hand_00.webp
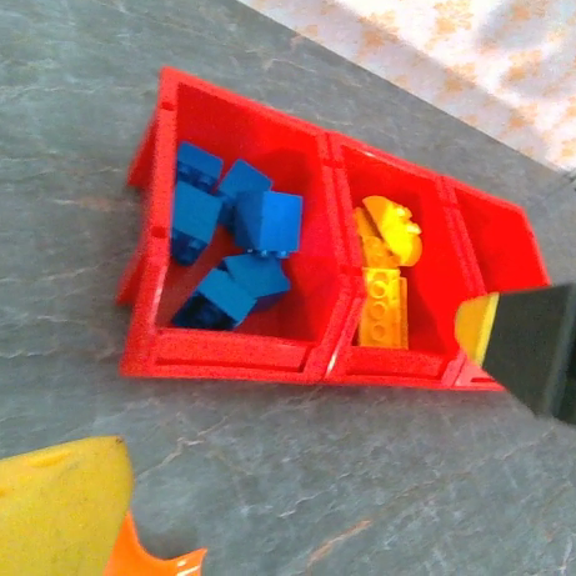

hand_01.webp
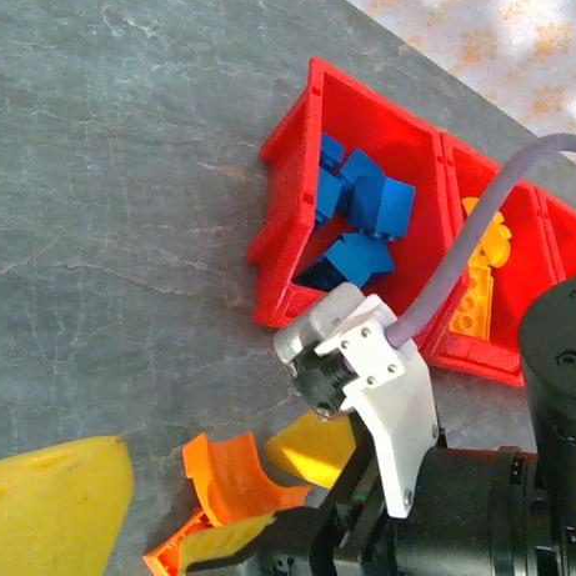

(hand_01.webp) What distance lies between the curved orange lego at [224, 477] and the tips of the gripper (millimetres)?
179mm
